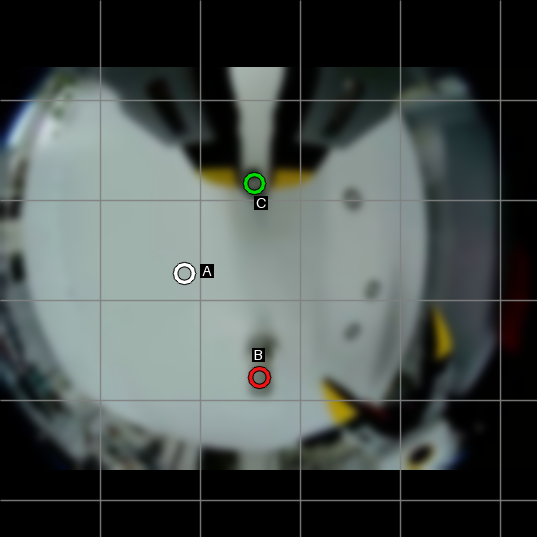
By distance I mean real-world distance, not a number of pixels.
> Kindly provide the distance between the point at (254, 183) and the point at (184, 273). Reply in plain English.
It comes to 4.3 inches.
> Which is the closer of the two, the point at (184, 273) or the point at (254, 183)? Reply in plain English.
The point at (254, 183), it seems.
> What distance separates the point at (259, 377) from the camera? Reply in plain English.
Its depth is about 5.2 inches.
